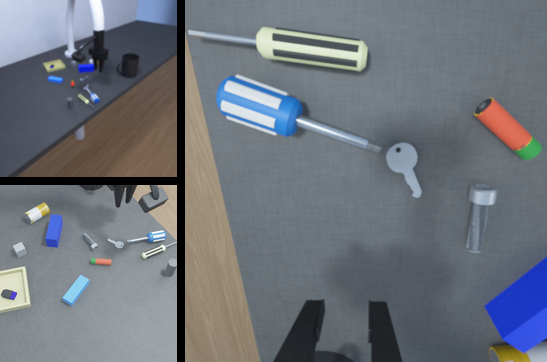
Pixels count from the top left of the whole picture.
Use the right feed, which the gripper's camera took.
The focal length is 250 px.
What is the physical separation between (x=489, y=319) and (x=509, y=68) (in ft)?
0.74

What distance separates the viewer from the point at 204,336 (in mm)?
1431

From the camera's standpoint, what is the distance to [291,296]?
22.6cm

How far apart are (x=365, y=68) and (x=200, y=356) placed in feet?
6.63

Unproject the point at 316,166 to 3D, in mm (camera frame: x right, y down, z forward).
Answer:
(-37, -11, 181)

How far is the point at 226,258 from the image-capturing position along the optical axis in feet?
4.06

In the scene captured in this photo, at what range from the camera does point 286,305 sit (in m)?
0.23

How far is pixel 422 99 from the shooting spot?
0.542 ft

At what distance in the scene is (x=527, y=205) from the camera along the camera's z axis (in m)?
0.20

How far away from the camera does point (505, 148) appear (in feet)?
0.58

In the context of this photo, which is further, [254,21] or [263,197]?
[263,197]

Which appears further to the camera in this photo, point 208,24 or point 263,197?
point 263,197

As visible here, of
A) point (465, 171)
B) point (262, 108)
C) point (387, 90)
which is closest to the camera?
point (262, 108)

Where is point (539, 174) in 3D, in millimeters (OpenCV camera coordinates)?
(131, -5, 185)

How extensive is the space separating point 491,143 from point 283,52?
150 millimetres

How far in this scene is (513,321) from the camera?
204 millimetres

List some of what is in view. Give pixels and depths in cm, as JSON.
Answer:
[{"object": "block", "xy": [522, 309], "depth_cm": 20.3}, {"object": "battery", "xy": [508, 129], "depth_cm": 15.9}, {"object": "screwdriver", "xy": [277, 113], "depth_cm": 14.3}, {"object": "key", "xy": [404, 164], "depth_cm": 17.8}, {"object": "bolt", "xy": [479, 213], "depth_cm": 18.1}]

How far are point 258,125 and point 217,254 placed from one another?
1.33 metres
